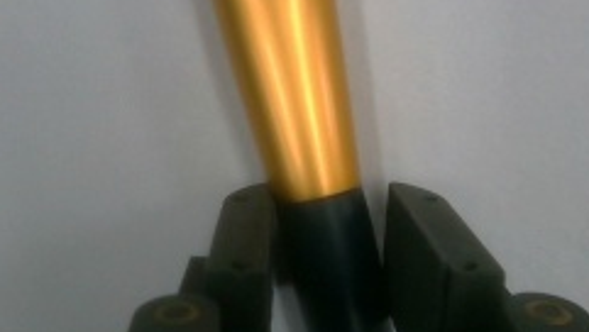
Query: camera to the point at <348, 20> distance pls
Answer in a sentence.
Result: The distance from the camera to the point at <348, 20> is 0.114 meters.
Query: In three-dimensional space, how far apart are the point at <534, 115> and the point at <448, 157>? Answer in a sentence.
Result: Going straight from the point at <534, 115> to the point at <448, 157> covers 0.021 meters.
Query: Check whether the distance from the camera to the point at <534, 115> is below 0.056 meters.
Result: Nope
